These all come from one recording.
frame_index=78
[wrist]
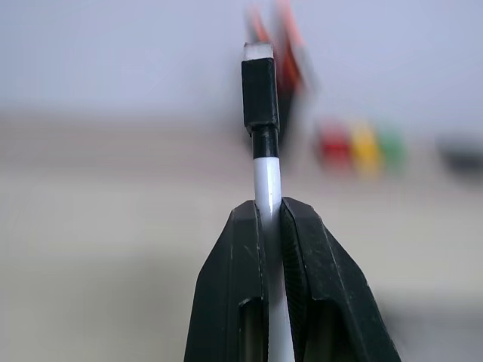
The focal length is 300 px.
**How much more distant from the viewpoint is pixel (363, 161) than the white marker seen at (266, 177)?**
36.5 cm

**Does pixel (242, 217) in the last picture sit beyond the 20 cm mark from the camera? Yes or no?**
No

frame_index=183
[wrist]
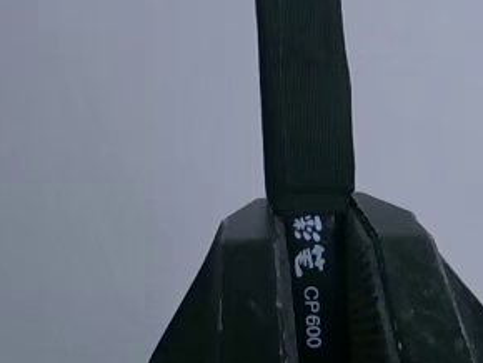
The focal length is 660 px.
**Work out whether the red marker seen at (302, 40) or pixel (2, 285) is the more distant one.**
Pixel (2, 285)

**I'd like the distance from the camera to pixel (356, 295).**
8.2 cm

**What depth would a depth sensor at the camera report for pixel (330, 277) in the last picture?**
8.8 cm

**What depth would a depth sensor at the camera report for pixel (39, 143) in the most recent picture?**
80.9 cm

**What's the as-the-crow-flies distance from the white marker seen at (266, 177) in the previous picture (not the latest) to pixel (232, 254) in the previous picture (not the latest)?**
3.6 cm

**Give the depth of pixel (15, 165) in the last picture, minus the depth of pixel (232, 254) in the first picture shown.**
75.5 cm

